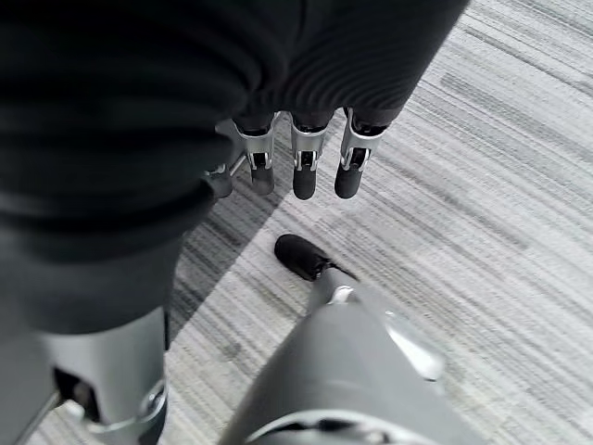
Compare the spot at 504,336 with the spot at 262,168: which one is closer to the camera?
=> the spot at 262,168
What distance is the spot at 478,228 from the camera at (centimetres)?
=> 52.3 centimetres
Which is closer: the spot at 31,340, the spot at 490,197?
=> the spot at 31,340
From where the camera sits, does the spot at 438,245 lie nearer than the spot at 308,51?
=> no
